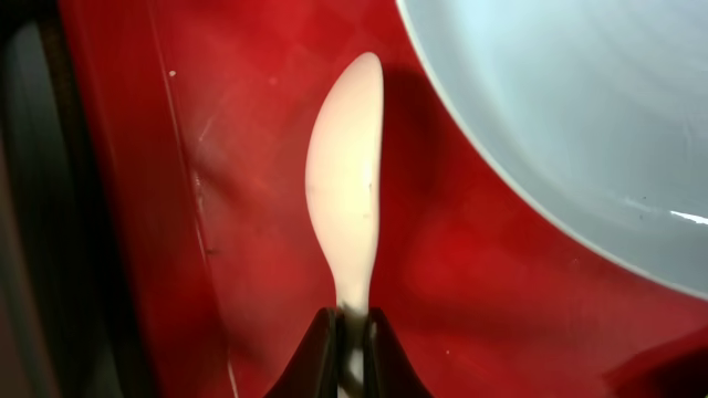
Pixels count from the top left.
Report the depth value at the light blue plate at pixel (575, 111). In cm, please. About 8.7 cm.
What's the depth to the point at (555, 63), in cm? Maybe 8.7 cm.
How far away does the red tray at pixel (132, 166) sit from the point where this was shot, in cm? Depth: 9.4 cm.
